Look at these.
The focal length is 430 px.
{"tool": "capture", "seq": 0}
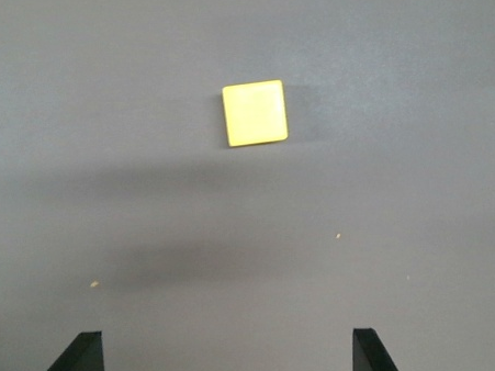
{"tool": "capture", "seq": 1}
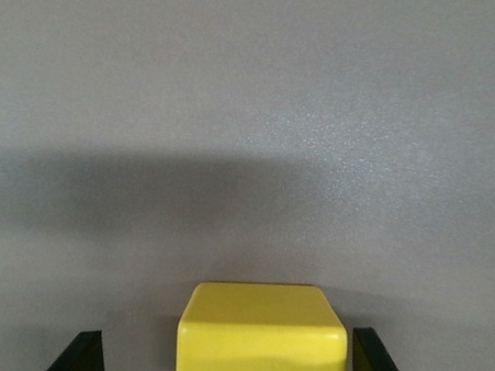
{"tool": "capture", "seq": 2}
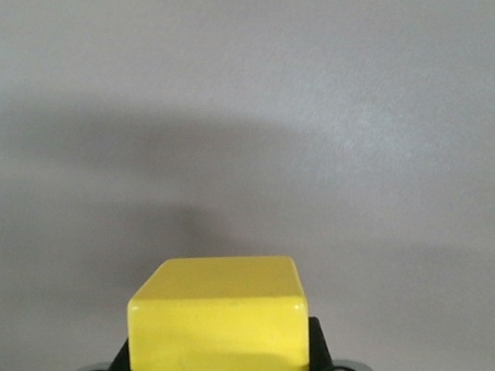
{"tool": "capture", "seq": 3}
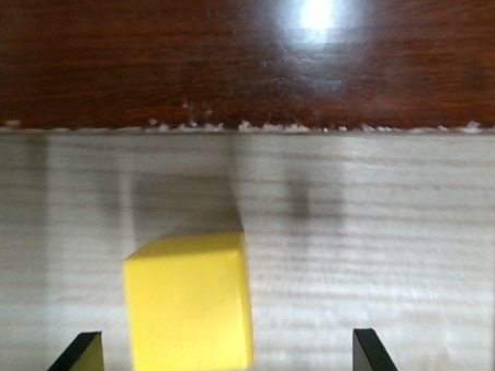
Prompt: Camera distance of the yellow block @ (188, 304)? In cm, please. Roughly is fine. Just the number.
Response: 16

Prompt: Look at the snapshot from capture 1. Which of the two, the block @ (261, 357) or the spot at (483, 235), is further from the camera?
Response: spot at (483, 235)

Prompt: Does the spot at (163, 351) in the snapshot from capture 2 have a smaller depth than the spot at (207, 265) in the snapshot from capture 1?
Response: yep

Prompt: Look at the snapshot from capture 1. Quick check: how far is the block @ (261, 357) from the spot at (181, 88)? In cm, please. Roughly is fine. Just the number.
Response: 10

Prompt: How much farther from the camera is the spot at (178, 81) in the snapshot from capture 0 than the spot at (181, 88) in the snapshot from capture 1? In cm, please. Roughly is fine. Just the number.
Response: 23

